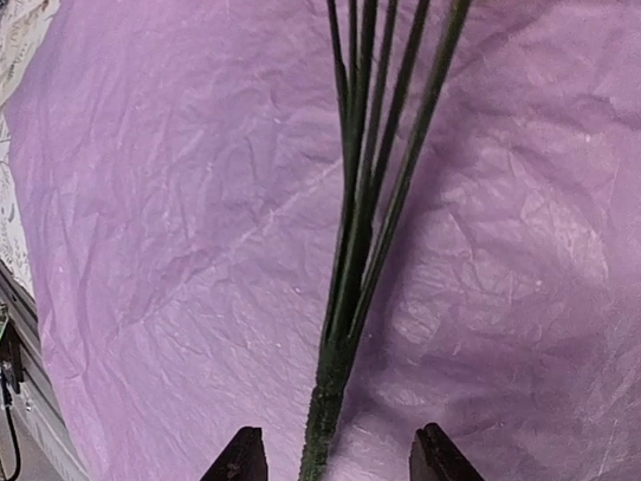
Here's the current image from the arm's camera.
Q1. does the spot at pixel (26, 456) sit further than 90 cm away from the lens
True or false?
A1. false

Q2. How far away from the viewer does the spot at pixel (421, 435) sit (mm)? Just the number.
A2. 86

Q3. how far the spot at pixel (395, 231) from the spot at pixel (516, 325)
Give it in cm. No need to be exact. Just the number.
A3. 4

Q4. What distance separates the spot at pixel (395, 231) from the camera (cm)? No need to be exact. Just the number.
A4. 10

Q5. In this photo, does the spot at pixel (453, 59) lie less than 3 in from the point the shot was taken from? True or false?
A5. false

